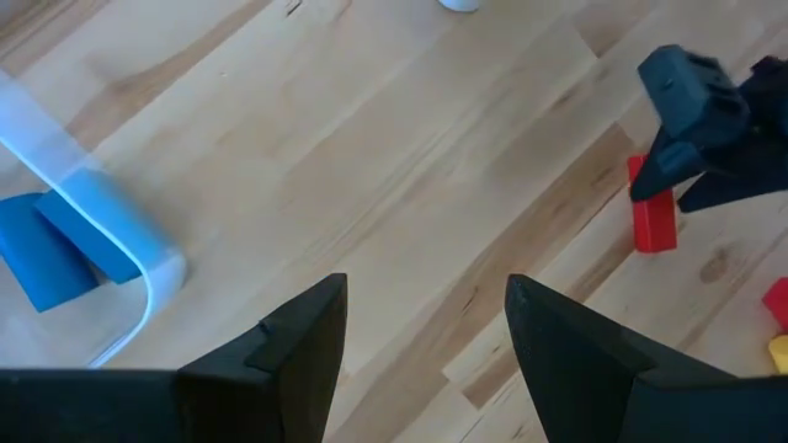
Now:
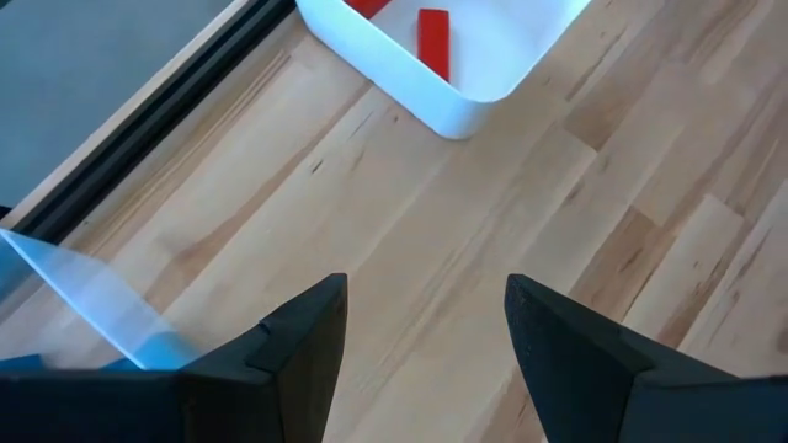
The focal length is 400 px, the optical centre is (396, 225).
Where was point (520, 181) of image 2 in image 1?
[514, 74]
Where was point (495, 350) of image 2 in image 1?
[454, 243]
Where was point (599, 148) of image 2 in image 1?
[600, 54]
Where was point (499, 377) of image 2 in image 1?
[453, 269]
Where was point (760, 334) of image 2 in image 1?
[689, 262]
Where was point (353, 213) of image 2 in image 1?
[329, 74]
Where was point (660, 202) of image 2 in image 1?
[643, 124]
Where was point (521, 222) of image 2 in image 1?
[506, 118]
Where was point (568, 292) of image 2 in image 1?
[535, 198]
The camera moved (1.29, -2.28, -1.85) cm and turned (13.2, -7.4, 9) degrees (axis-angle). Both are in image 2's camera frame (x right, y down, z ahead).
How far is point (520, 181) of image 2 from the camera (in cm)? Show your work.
In image 1: (514, 74)
Lens distortion: small
With the camera's turn undone = (514, 74) rotated by (-13.2, 7.4, -9) degrees = (545, 148)
Shift in y = 148 − 181 = -33 px
Pixels from centre = 148 − 225 = -77 px
Depth = (focal length × move down − pixels from centre × move ahead) ÷ shift = (400 × (-2.28) − (-77) × (-1.85)) ÷ (-33) = (-912 − 142.45) ÷ (-33) = -1054.45 ÷ (-33) = 32.0 cm
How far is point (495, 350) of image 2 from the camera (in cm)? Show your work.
In image 1: (454, 243)
Lens distortion: small
With the camera's turn undone = (454, 243) rotated by (-13.2, 7.4, -9) degrees = (521, 325)
Shift in x = 521 − 495 = 26 px
Pixels from centre = 521 − 396 = 125 px
Depth = (focal length × move right − pixels from centre × move ahead) ÷ shift = (400 × 1.29 − 125 × (-1.85)) ÷ 26 = (516 − (-231.25)) ÷ 26 = 747.25 ÷ 26 = 28.7 cm
